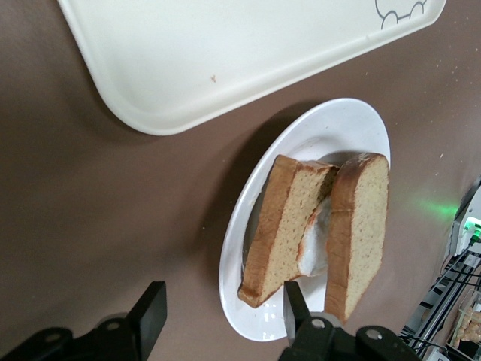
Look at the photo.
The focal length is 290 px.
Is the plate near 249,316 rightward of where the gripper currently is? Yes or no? Yes.
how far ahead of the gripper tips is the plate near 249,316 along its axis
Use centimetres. 6.6
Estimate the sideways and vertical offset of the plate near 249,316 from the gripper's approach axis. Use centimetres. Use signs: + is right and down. 1.5, 5.1
